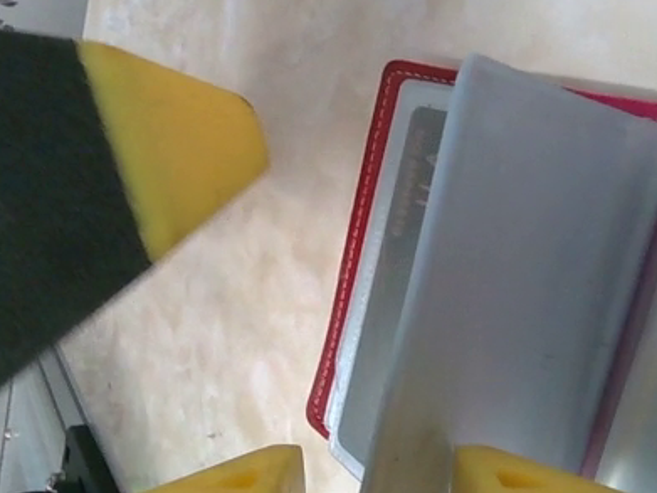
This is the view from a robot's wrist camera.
Question: Find which of point <64, 244> and point <138, 46> lies farther from the camera.
Answer: The more distant is point <138, 46>.

Question: depth of the grey-blue pocket leaf at pixel <543, 254>
Answer: 9.7 cm.

Question: dist the grey-blue pocket leaf at pixel <543, 254> to point <64, 244>?
Answer: Roughly 7.1 cm.

Question: I need to know which is nearer the camera, point <162, 328> or point <294, 434>.
Answer: The closer one is point <294, 434>.

Question: Compare the depth of point <583, 133> and point <328, 113>. Which is farther?
Answer: Point <328, 113> is deeper.

Question: i need the depth for point <125, 350>
Answer: Its depth is about 35.6 cm.

